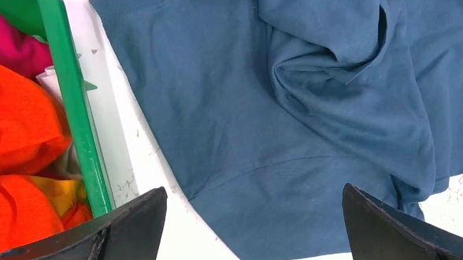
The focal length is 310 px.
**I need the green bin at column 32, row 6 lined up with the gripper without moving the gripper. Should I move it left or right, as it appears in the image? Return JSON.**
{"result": "right"}

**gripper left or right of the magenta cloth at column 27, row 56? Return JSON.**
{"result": "right"}

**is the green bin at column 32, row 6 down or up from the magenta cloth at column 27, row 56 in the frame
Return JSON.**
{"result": "up"}

